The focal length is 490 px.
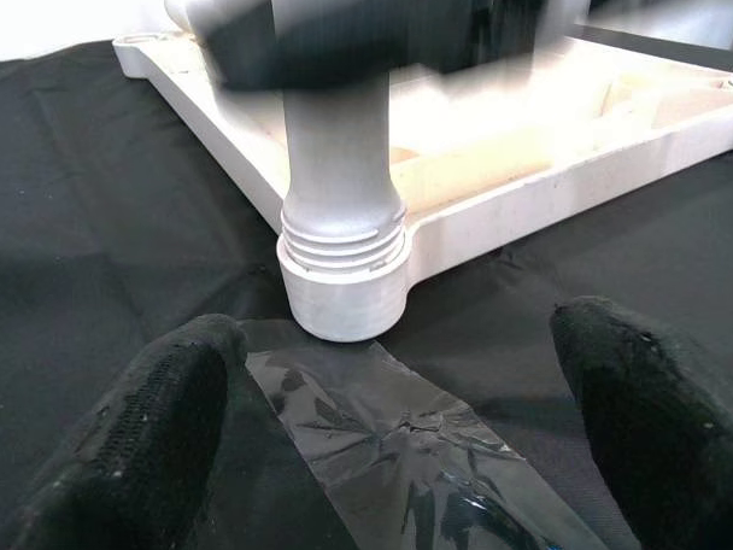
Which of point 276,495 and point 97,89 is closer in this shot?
point 276,495

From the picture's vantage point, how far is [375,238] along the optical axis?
0.536 ft

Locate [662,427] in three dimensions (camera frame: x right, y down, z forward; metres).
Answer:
(0.041, 0.021, 0.067)

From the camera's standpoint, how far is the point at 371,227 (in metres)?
0.161

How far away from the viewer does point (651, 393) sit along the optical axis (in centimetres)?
6.9

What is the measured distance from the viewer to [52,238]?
263mm

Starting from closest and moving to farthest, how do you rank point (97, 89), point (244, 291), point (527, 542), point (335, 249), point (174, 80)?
1. point (527, 542)
2. point (335, 249)
3. point (244, 291)
4. point (174, 80)
5. point (97, 89)

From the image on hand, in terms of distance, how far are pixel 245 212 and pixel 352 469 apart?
0.168 metres

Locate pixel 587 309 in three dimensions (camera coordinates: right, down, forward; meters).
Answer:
(0.040, 0.006, 0.088)

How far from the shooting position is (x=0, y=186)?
31.5 centimetres

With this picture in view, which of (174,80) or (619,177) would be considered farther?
(174,80)

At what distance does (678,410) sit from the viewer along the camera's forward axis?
0.065 meters

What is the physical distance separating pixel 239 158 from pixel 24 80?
41.6 cm

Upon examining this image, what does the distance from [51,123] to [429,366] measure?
39.8cm

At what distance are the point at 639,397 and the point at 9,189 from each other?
367 mm

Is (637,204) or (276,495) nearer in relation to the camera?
(276,495)

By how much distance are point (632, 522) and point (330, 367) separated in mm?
120

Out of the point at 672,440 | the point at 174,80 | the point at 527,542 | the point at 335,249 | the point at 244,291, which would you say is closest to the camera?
the point at 672,440

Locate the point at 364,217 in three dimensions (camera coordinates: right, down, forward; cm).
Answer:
(-0.1, -1.8, 15.9)

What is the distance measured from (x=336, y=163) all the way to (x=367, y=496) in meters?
0.096

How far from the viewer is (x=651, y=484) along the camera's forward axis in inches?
2.73

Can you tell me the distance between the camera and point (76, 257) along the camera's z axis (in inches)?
9.75

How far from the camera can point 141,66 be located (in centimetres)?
46.4
